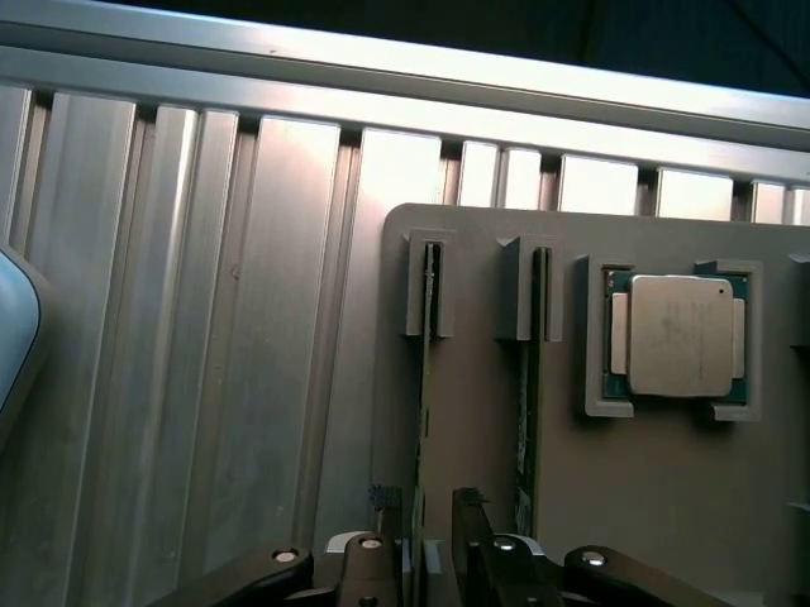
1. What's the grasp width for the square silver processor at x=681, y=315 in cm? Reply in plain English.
About 3.8cm, judging by the image.
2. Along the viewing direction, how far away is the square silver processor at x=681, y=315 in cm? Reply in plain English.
17.4cm from the camera.
